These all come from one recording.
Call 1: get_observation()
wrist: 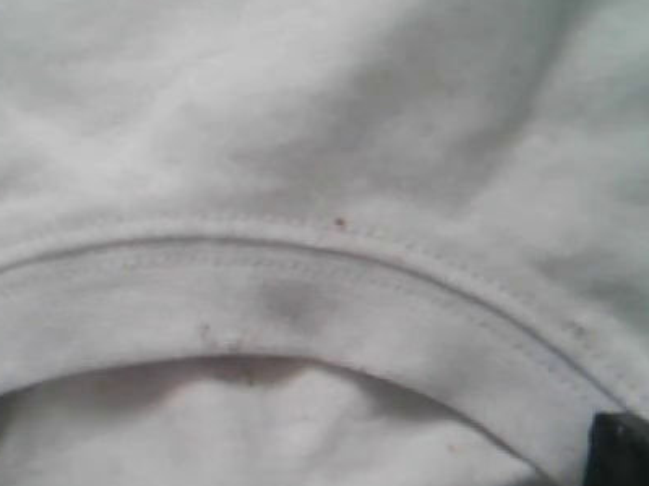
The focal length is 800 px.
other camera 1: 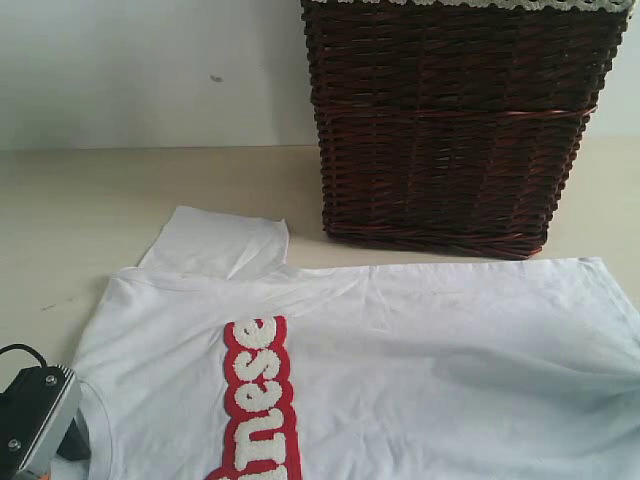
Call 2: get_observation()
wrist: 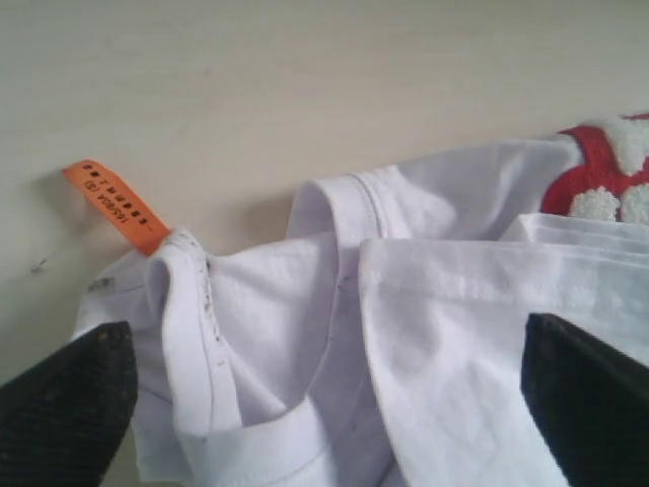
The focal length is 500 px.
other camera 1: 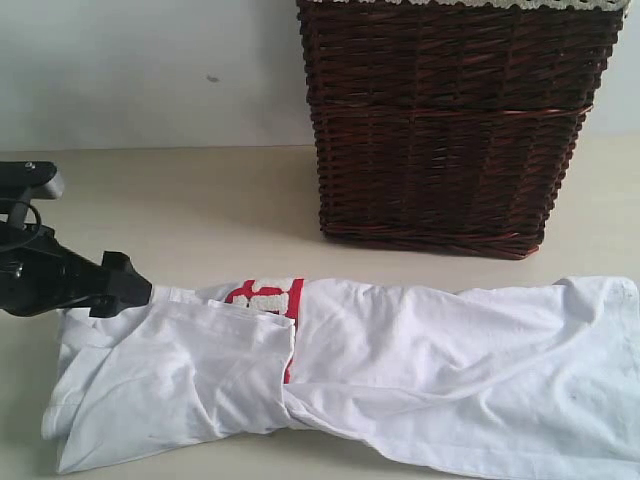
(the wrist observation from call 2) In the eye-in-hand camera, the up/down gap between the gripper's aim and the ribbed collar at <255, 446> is 4.8 cm down.
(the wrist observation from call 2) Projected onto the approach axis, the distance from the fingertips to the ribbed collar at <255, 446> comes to 2.0 cm.
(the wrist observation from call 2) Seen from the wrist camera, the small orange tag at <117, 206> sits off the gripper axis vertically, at 0.9 cm up.
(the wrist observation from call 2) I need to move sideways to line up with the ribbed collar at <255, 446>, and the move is 2.3 cm left.
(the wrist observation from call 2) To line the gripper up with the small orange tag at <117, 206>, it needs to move 8.1 cm left.
